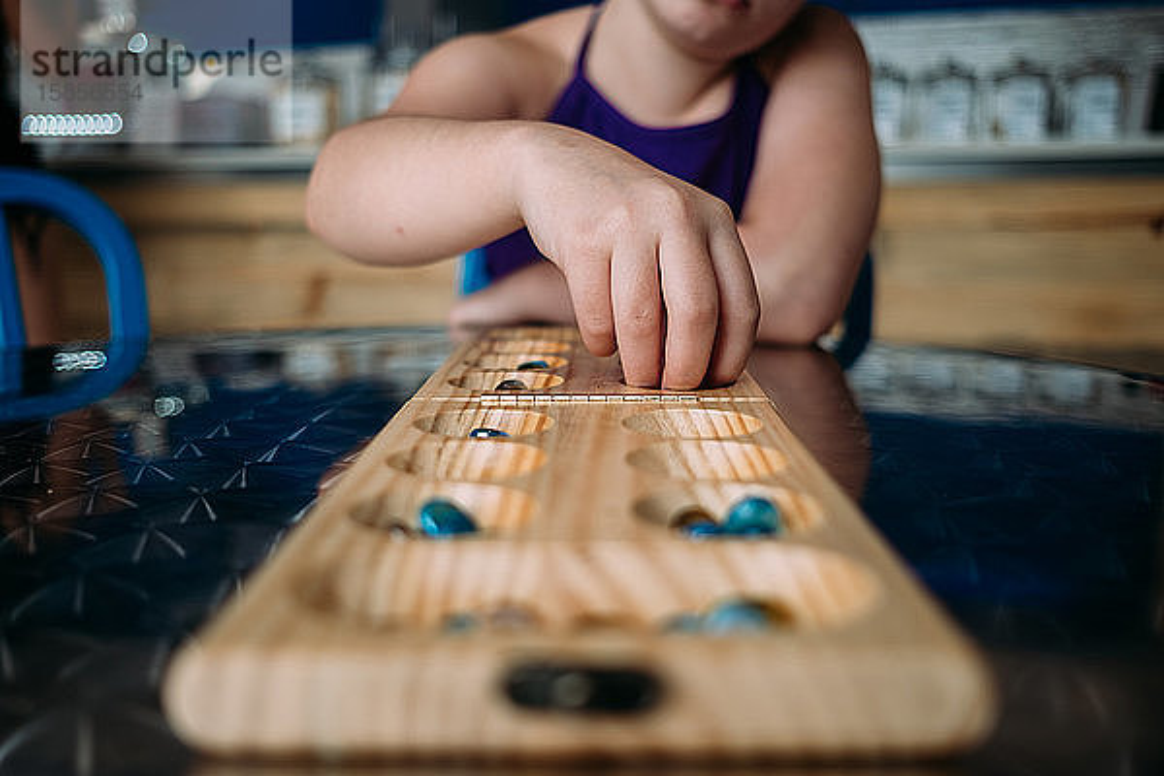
Estimate depth: the glass jar at column 947, row 105.
(a) 21.3ft
(b) 10.5ft
=> (b)
How much does the glass jar at column 947, row 105 measure along its longest side?
(a) 0.6ft
(b) 0.9ft
(c) 1.3ft
(d) 2.0ft
=> (a)
Estimate the blurred bottle at column 1021, row 103's real width, not how big it looks in the image. Answer in feet.
=> 0.4ft
check: width of the glass jar at column 947, row 105 < 0.24ft?
(a) No
(b) Yes
=> (a)
For this image, determine the depth of the blurred bottle at column 1021, row 103.
(a) 17.3ft
(b) 10.4ft
=> (b)
The blurred bottle at column 1021, row 103, length end to end?
(a) 1.7ft
(b) 0.8ft
(c) 0.6ft
(d) 1.2ft
=> (c)
